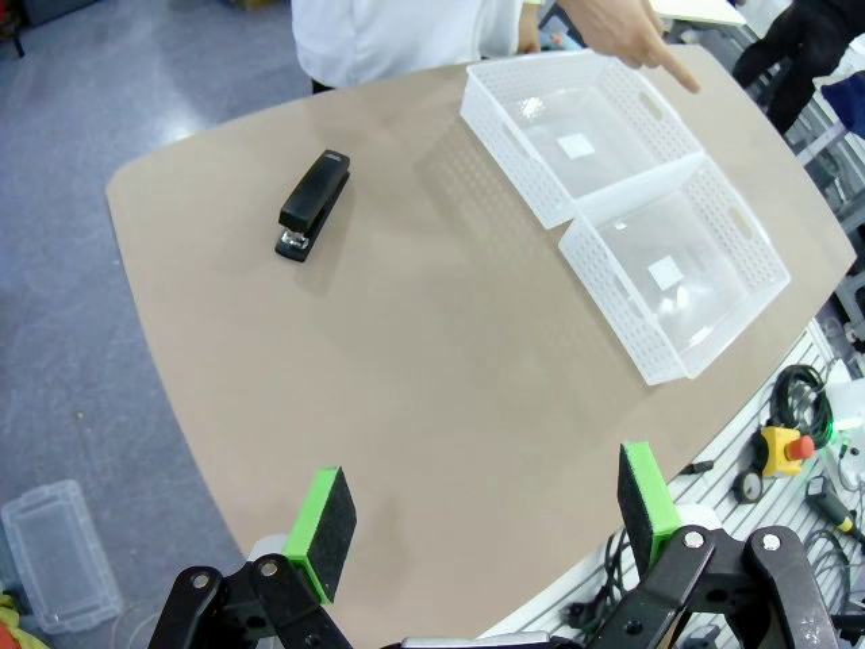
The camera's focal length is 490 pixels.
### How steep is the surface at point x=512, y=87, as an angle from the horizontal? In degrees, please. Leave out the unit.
80

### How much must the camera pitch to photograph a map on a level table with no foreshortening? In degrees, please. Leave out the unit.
25

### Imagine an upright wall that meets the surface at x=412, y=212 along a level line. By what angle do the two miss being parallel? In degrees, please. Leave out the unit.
90

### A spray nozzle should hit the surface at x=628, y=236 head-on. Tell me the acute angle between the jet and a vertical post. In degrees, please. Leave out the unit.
0

